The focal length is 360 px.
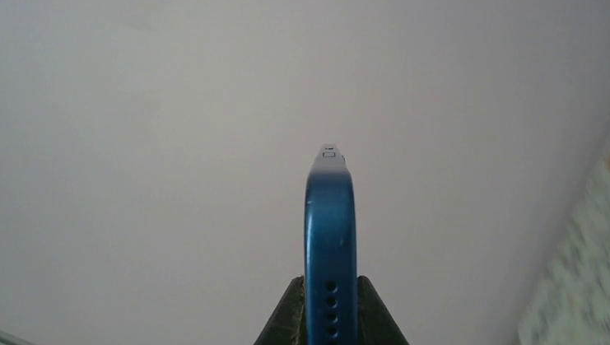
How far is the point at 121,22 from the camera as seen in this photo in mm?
542

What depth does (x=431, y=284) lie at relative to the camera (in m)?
0.533

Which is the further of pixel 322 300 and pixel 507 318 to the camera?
pixel 507 318

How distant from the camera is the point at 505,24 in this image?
0.463m

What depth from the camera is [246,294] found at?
583 millimetres

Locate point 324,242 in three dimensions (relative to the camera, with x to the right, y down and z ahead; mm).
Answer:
(4, 13, 67)

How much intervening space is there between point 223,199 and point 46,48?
361 millimetres

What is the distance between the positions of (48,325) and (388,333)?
0.790 m

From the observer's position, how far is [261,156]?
0.542 metres

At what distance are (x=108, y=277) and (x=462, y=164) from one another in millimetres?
600

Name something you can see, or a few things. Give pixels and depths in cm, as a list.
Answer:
- blue metal-edged phone (331, 218): 6.8 cm

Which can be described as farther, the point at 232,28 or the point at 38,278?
the point at 38,278

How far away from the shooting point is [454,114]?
49.0cm

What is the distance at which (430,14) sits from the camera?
474 millimetres

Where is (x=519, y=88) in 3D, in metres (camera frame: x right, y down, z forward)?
(0.297, -0.116, 0.472)

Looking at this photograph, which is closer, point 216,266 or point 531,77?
point 531,77

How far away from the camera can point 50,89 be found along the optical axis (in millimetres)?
577

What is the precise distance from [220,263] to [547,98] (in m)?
0.543
